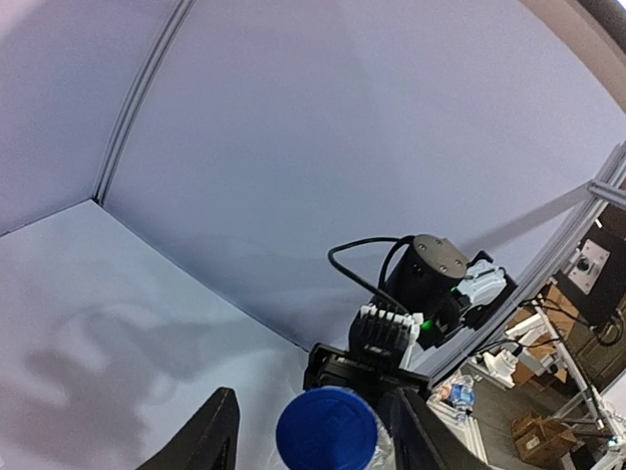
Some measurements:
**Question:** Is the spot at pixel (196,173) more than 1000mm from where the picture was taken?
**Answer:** no

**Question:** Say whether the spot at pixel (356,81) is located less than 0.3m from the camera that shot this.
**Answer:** no

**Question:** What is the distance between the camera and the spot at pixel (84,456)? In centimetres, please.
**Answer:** approximately 32.0cm

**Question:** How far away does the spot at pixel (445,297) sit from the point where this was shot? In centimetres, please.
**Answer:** approximately 27.5cm

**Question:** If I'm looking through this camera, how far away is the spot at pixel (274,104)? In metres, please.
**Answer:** approximately 0.673m

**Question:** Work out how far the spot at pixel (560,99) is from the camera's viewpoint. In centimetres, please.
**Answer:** approximately 57.1cm

